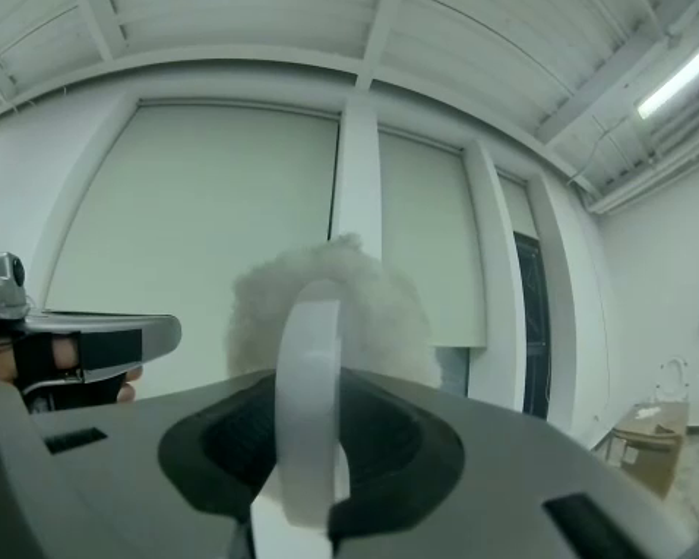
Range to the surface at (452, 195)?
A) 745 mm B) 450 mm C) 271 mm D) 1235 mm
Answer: D)
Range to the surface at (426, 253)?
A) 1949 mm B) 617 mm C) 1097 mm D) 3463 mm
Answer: C)
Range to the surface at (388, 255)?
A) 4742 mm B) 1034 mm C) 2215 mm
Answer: B)
